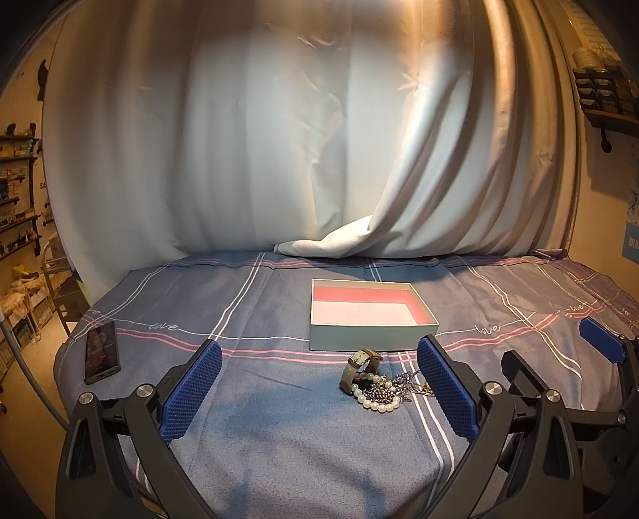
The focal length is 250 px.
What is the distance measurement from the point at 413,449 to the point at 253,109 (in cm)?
64.3

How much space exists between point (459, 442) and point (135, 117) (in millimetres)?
857

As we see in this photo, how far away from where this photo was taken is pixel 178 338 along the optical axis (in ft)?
1.200

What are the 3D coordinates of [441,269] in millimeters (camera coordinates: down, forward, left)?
(2, 611, -333)

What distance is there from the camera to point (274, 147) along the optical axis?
513mm

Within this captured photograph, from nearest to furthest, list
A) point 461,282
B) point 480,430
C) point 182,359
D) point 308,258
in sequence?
point 480,430, point 182,359, point 461,282, point 308,258

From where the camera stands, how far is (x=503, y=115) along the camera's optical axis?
1.325 ft

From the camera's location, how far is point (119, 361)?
0.284 metres

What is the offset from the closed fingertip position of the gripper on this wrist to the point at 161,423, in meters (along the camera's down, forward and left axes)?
(0.017, -0.074, 0.053)

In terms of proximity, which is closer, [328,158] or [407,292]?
[407,292]

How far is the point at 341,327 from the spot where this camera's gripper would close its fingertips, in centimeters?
21.7

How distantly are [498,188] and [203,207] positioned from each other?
2.716 ft

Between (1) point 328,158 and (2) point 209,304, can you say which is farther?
(1) point 328,158

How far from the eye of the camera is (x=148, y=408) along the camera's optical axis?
0.058m

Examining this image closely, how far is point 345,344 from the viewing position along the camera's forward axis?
13.88 inches

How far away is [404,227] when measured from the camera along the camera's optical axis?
55.8 centimetres

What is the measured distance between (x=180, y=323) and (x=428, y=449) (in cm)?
44.9

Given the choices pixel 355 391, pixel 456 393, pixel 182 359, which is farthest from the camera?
pixel 182 359

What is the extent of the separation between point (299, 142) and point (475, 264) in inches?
24.36

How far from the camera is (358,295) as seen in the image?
0.488m

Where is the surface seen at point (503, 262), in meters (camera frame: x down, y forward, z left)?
(-0.022, 0.650, -0.616)

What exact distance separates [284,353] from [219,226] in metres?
0.460

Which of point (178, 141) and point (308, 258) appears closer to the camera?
point (178, 141)

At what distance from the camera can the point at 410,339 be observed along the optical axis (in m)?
0.352

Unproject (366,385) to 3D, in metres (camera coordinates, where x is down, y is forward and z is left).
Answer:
(0.147, 0.282, -0.059)

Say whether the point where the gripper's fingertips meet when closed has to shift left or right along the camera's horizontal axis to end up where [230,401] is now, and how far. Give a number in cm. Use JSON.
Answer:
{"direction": "left", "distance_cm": 10.8}

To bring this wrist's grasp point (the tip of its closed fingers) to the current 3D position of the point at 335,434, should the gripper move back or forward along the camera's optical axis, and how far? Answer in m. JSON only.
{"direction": "forward", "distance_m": 0.087}
